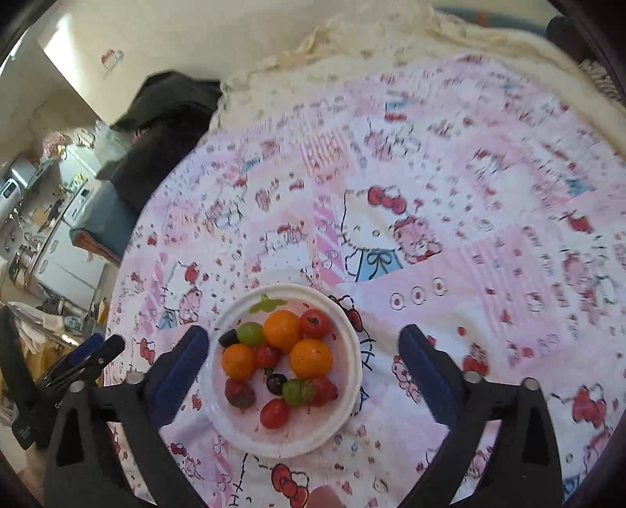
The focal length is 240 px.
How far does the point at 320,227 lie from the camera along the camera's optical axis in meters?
0.31

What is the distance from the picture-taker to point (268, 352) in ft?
0.80

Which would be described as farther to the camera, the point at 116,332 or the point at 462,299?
the point at 116,332

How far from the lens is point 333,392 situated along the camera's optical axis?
19.9 cm

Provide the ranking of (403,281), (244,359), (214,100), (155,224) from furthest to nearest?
(214,100), (155,224), (244,359), (403,281)

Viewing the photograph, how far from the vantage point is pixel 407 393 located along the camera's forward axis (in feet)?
0.61

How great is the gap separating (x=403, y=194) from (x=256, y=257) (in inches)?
8.48

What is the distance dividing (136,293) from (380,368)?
0.44 m

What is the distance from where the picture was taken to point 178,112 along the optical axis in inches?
32.11

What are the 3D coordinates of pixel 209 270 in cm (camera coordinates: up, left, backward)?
(-1.7, 14.8, -36.1)

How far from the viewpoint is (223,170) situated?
0.54 meters

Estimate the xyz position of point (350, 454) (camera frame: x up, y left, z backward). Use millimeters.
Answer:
(-182, -44, -168)

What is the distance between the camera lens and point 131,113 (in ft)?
2.55

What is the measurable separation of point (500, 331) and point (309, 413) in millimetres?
202

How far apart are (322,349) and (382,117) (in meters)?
0.41

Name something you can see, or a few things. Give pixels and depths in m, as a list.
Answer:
- small red tomato (275, 413): 0.208 m
- dark grape (228, 338): 0.277 m
- plate (348, 395): 0.192 m
- pink cartoon-cat blanket (470, 254): 0.201 m

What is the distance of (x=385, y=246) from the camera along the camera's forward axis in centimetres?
25.6
